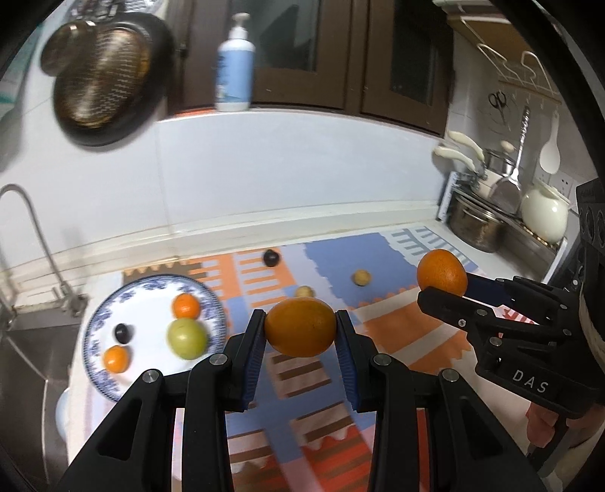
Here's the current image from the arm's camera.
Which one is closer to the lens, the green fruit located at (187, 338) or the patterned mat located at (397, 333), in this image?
green fruit

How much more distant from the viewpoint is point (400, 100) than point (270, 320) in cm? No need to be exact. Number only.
34

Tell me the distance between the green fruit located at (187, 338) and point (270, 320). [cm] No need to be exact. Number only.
16

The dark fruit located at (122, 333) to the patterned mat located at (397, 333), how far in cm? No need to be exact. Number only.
36

